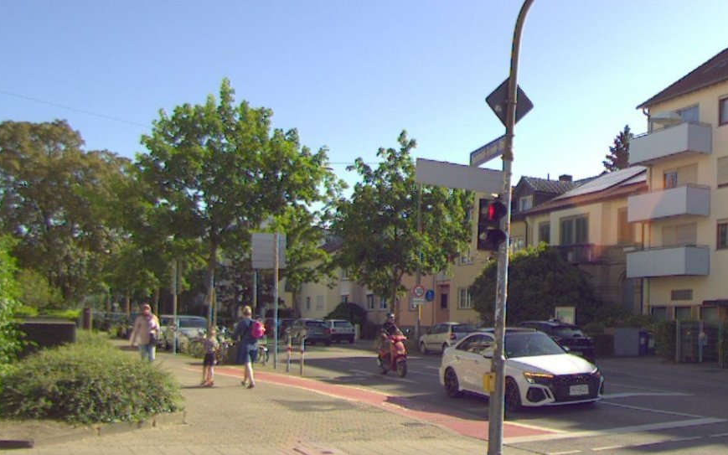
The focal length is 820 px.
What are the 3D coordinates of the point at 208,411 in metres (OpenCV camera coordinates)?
(-2.30, 2.66, 12.65)

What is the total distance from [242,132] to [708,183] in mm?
20780

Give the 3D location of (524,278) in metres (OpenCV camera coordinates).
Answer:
(7.65, 2.29, 38.84)

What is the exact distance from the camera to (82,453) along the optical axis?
8.75 m

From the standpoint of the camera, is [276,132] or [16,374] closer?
[16,374]

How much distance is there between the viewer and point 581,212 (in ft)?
148

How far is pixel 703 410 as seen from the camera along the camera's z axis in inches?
507

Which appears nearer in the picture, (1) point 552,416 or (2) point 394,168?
(1) point 552,416

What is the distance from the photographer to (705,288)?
36.3m

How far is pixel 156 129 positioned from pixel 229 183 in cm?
314

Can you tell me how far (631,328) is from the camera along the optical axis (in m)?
33.6

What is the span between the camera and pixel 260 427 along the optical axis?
35.9 ft

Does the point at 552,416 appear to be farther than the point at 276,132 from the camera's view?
No

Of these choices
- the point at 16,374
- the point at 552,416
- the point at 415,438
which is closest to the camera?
the point at 415,438

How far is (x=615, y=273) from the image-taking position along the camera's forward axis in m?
42.8

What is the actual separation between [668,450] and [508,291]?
96.7ft

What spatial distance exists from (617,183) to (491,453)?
3695 centimetres

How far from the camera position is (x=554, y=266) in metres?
39.4

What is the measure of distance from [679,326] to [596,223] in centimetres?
1615

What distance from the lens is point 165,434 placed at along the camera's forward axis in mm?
10342

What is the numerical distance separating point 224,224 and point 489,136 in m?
23.2

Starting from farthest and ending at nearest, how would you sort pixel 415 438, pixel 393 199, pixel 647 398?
1. pixel 393 199
2. pixel 647 398
3. pixel 415 438

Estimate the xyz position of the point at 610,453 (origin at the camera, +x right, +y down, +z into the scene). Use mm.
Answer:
(2915, 2570, 9310)
